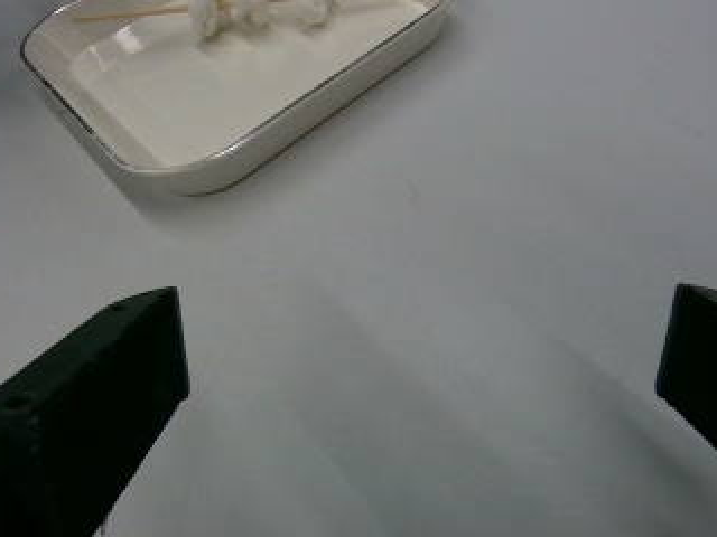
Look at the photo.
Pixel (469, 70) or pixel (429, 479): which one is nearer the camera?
pixel (429, 479)
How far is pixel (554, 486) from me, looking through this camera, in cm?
10.1
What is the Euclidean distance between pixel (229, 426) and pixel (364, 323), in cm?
4.2
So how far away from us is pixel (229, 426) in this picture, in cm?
12.1
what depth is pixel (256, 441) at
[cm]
11.8
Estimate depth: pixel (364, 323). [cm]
13.1
